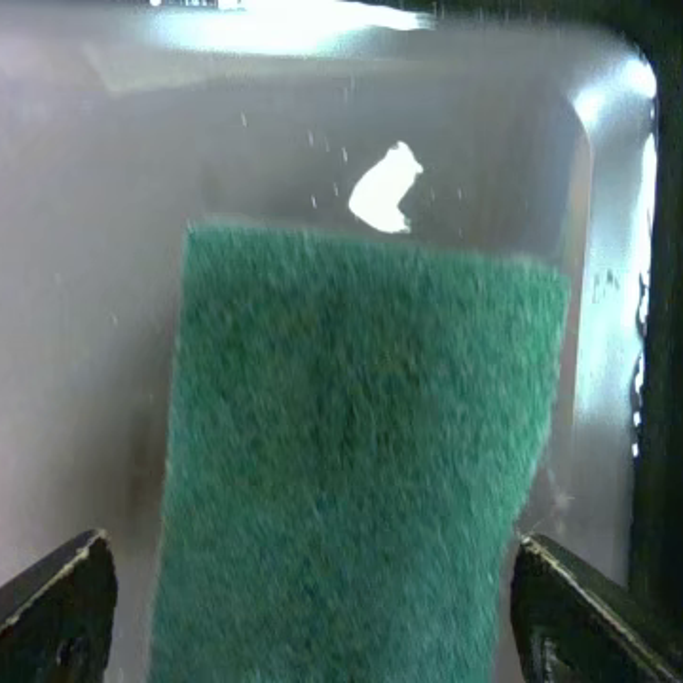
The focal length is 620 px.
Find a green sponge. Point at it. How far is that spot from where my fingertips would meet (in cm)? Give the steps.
Where the fingertips would meet: pixel (310, 565), depth ~ 9.5 cm
Green sponge: pixel (365, 367), depth ~ 8.8 cm
Ahead = object depth - fingertip depth = 8.8 - 9.5 = -0.7 cm
Right of the fingertips ~ 0.8 cm
Down from the fingertips ~ -3.1 cm
Straight-line distance = sqrt(ahead**2 + right**2 + down**2) = sqrt((-0.7)**2 + 0.8**2 + (-3.1)**2) = 3.3 cm
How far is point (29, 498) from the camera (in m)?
0.114
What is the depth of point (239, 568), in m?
0.089
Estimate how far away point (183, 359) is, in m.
0.088
